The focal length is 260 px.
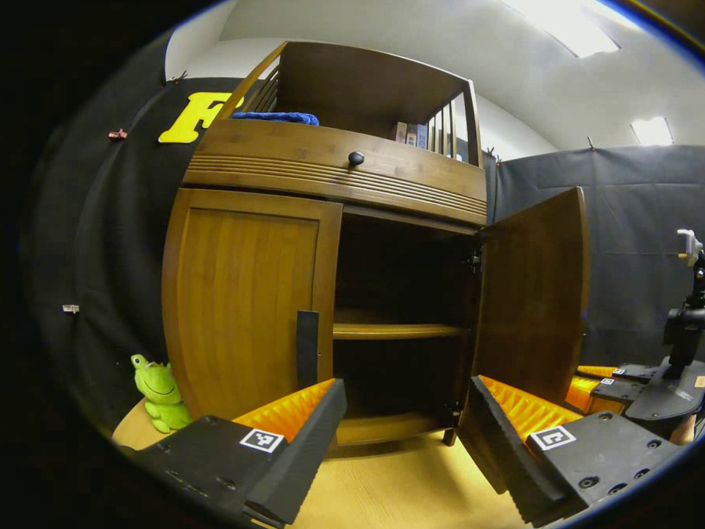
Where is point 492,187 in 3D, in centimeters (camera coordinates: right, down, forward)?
(78.8, -51.9, 122.5)

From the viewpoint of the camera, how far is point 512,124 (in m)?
1.733

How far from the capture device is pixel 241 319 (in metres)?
0.362

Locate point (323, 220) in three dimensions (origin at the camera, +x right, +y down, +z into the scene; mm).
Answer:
(-48, -77, 392)

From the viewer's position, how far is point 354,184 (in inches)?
15.82

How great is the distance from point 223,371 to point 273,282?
200 mm

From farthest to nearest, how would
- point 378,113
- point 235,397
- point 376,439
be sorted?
point 378,113 > point 376,439 > point 235,397

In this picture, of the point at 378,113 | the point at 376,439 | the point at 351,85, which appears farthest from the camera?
the point at 378,113

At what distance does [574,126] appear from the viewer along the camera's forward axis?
147.2cm

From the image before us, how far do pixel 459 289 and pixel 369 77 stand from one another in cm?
78.4

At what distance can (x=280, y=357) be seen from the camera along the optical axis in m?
0.373

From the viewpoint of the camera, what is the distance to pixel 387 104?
0.730 m

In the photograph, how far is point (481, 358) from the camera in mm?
403

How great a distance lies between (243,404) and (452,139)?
0.896 meters

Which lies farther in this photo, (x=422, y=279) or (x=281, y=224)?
(x=422, y=279)

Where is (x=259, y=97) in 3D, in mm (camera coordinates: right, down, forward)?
(-296, -519, 525)

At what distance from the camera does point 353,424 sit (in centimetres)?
48.3

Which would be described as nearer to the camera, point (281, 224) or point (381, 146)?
point (281, 224)

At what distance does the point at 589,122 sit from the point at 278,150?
297.8 centimetres

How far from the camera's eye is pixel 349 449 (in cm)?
45.5

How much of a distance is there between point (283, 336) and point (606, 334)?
3.981 feet

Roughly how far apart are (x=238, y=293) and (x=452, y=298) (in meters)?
0.444
